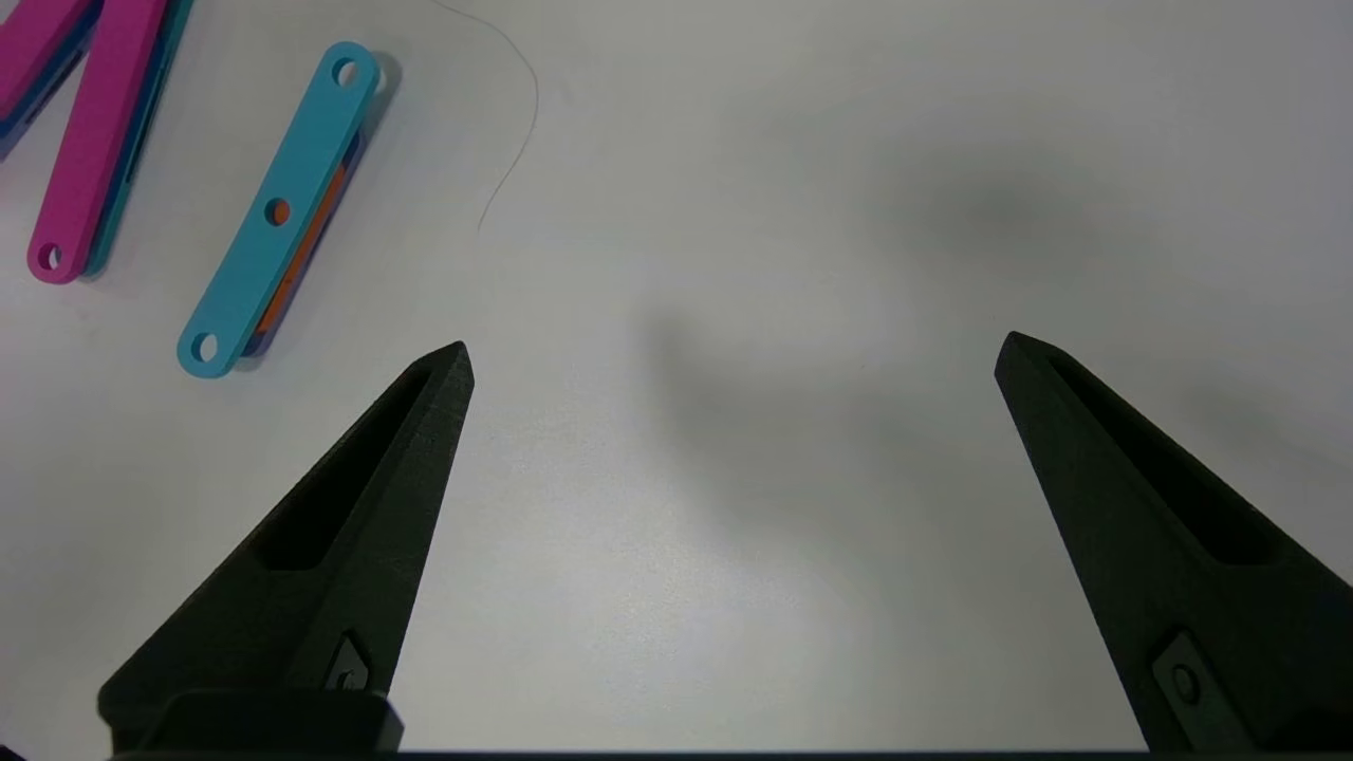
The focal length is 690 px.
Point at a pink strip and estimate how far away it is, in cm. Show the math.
Position in the image: (54, 239)
Edge pixels: (66, 128), (122, 146)
Apparent span = √((122 - 66)² + (146 - 128)²) = 59 px
True span ≈ 2.0 cm
Depth = focal length × true span / apparent span = 690 × 2.0 / 59 = 23.4 cm
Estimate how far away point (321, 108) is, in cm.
21.9
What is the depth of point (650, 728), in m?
0.203
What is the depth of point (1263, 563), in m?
0.075
